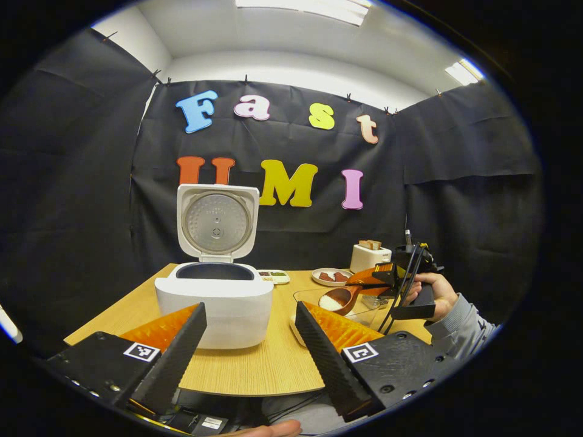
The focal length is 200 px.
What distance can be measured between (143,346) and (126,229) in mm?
1004

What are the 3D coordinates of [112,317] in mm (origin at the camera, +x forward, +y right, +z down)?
(261, -433, 291)

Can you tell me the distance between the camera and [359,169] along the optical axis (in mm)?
1146

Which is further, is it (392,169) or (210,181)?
(392,169)

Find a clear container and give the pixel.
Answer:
[357,312]

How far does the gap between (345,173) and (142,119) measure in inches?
50.08

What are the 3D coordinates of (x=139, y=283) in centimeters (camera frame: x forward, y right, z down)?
(78.0, -83.6, 42.5)

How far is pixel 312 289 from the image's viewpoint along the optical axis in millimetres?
699

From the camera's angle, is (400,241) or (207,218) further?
(400,241)

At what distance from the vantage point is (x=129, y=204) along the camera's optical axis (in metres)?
0.733

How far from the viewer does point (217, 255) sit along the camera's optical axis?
518 millimetres

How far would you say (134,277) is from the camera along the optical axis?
0.747 metres

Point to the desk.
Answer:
(260, 364)

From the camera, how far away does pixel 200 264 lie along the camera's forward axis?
47.3cm

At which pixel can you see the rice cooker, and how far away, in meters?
(215,300), 0.269 meters

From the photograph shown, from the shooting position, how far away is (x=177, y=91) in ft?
2.582

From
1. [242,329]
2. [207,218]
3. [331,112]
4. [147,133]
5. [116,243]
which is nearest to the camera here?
[242,329]

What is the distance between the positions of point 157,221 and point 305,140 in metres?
0.975

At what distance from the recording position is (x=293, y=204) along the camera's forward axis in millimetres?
1058

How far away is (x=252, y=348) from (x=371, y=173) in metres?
1.210
